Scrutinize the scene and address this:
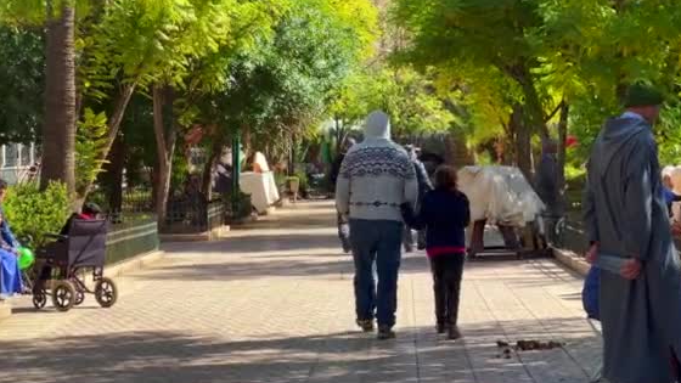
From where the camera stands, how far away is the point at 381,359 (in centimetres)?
1092

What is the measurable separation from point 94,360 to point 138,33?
8608mm

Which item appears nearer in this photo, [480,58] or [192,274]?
[192,274]

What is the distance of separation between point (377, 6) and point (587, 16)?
3724cm

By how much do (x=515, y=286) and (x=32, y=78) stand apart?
1237cm

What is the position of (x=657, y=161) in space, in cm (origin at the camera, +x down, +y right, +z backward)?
(-17, 178, -773)

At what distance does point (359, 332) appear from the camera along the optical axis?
41.4ft

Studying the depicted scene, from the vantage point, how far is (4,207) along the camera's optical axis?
16.8 meters

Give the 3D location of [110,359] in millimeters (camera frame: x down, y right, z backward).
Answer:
(1377, -1891, -11303)

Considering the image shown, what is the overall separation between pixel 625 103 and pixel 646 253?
1.06m

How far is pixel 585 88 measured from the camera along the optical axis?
1975 cm

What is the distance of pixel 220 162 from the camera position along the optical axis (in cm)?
4318

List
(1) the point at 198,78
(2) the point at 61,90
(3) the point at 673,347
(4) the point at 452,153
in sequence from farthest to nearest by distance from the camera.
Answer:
(4) the point at 452,153
(1) the point at 198,78
(2) the point at 61,90
(3) the point at 673,347

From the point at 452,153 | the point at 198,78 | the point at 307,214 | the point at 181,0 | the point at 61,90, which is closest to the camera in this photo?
the point at 181,0

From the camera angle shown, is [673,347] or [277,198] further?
[277,198]

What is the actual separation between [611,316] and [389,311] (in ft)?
13.7

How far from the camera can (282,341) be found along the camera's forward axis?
40.2 feet

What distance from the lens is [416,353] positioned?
11227 millimetres

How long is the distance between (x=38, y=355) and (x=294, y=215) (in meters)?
33.6

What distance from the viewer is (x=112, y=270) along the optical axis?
1958 centimetres

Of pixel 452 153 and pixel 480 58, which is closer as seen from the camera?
pixel 480 58

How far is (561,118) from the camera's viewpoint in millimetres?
27560

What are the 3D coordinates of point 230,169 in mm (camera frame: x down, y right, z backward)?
(-676, -3398, -42521)
